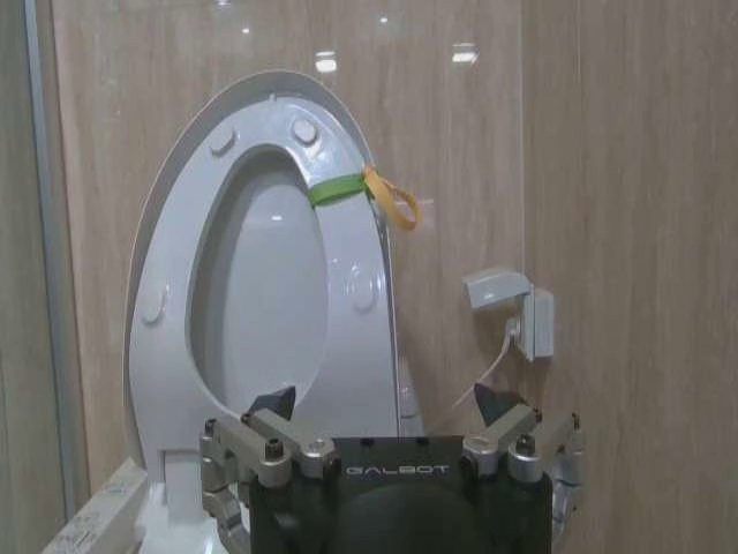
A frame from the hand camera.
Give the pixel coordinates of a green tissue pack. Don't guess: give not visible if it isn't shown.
not visible
